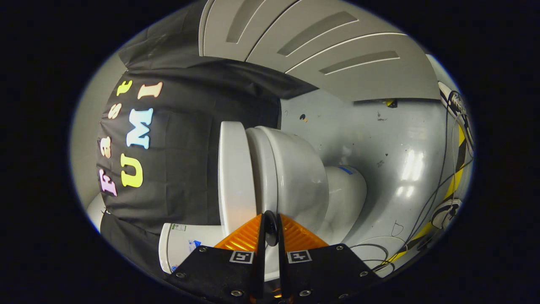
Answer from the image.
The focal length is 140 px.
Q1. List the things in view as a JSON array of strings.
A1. ["gripper with orange fingers", "white toilet-like fixture", "black cloth", "colourful letters", "grey panels with slots", "cables", "yellow and black striped tape", "grey floor"]

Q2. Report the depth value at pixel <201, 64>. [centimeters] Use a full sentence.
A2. From the viewpoint of this photo, pixel <201, 64> is 69 centimeters away.

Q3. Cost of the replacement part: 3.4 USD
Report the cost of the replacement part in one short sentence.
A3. The replacement part costs 3.4 USD.

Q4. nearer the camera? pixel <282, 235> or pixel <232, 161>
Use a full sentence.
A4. Of pixel <282, 235> and pixel <232, 161>, the camera is closer to pixel <282, 235>.

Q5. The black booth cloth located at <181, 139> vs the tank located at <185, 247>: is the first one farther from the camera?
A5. yes

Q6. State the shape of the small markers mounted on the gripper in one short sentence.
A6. The markers are square.

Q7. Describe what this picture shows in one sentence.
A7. A fisheye view shows a gripper with orange fingers in front of a white toilet-like fixture, with a black cloth bearing colourful letters on one side and cables and striped tape on the other.

